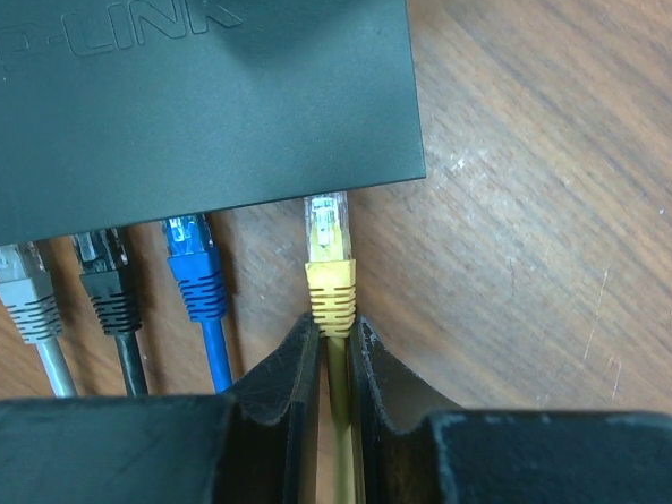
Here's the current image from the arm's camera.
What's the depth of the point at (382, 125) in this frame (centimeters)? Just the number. 10.7
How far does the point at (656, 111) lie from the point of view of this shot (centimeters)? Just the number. 13.1
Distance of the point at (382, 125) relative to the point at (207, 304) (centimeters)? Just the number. 7.6
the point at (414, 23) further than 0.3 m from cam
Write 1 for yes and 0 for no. 0
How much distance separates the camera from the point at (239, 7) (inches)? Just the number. 4.1
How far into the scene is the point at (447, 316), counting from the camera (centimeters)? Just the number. 14.9
